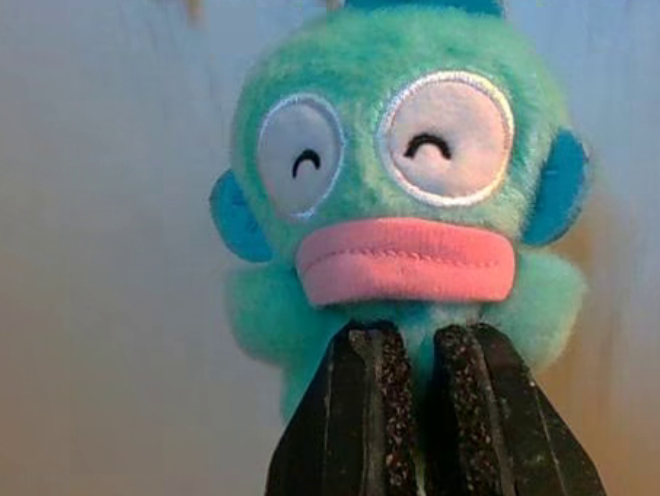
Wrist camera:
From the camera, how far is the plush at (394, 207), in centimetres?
9.5 cm.
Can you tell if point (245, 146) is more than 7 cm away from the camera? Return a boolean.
True
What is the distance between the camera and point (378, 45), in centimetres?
10.2 cm.
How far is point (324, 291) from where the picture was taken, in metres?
0.097 m.
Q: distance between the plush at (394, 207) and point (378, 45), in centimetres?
2.9 cm.
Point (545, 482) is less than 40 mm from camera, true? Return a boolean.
False
